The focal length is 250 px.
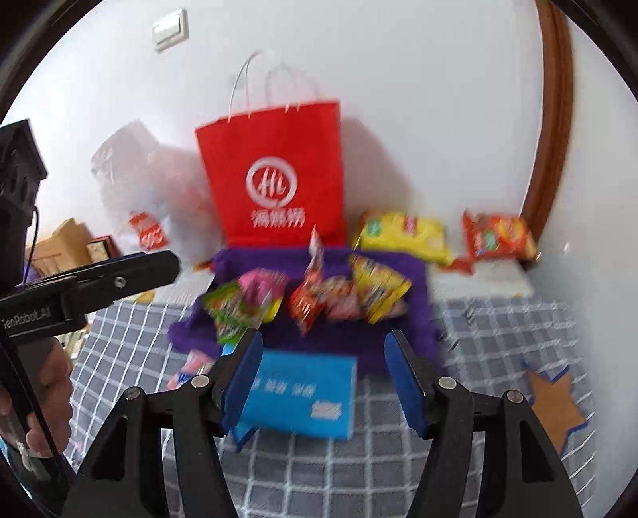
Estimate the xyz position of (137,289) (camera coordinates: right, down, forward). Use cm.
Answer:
(-9.4, 1.0, 9.8)

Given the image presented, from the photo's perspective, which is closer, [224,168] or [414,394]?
[414,394]

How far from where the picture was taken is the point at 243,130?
0.307 m

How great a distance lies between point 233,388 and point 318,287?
0.269 m

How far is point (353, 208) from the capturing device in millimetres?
508

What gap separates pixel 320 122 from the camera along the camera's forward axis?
292mm

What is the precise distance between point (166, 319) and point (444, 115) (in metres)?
0.627

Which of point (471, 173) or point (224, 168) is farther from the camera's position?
point (471, 173)

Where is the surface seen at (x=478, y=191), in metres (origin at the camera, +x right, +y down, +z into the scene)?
(0.343, -0.175, 0.447)

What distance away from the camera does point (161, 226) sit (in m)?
0.384

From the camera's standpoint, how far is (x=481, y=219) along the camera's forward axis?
0.441 m

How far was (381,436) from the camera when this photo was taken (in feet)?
0.734

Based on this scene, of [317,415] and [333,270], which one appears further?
[333,270]

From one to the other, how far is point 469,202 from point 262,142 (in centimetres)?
44.4

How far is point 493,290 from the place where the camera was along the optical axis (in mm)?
362

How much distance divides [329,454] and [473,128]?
582 mm

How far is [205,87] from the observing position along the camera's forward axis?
0.338 metres

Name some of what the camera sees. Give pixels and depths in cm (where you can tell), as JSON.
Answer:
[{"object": "red paper bag", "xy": [278, 179], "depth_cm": 36.3}, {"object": "purple fabric bin", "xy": [271, 255], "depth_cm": 43.2}, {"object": "blue flat pack", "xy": [299, 394], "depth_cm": 21.8}, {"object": "cardboard star", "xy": [554, 403]}]
